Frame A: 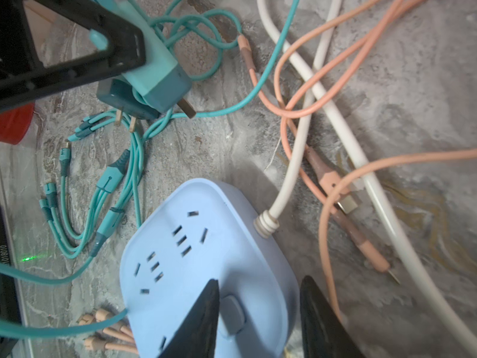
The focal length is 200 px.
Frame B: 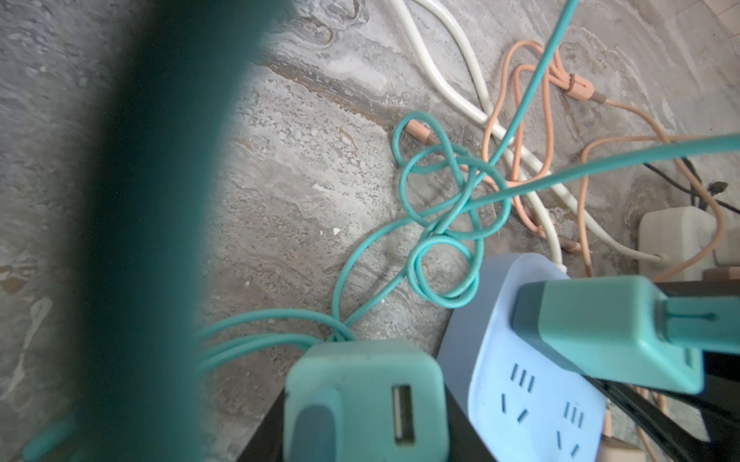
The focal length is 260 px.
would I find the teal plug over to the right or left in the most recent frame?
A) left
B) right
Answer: B) right
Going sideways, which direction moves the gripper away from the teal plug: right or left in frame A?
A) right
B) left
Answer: A) right
